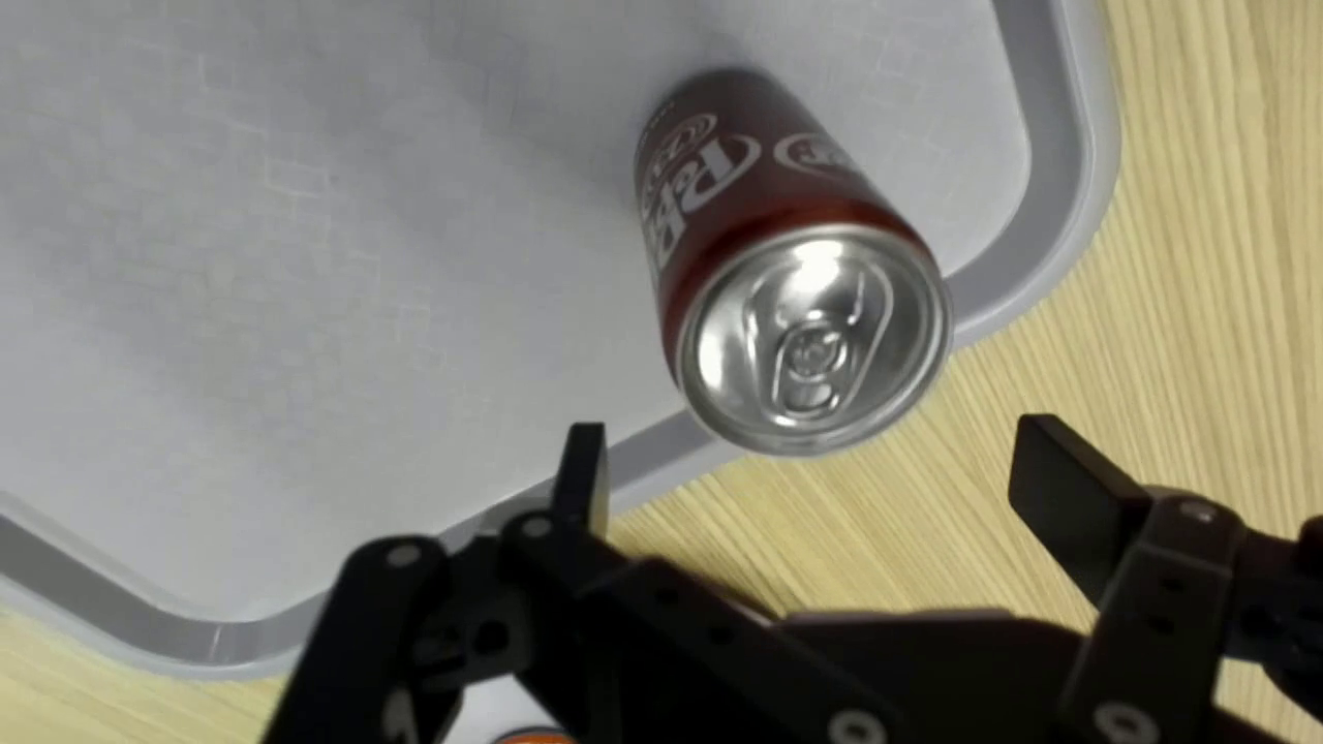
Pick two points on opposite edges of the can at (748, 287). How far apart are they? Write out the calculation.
Real span ≈ 5.2 cm
Edge pixels: (666, 360), (869, 182)
Span in the image = √((869 - 666)² + (360 - 182)²) = 270 px
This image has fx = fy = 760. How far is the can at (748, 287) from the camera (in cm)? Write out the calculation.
Depth = focal length · real span / span in the image = 760 · 5.2 / 270 = 14.6 cm
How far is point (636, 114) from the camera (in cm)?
22.1
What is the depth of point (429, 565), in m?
0.107
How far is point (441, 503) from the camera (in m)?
0.298
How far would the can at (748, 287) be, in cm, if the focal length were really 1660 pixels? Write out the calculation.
Depth = focal length · real span / span in the image = 1660 · 5.2 / 270 = 32.0 cm
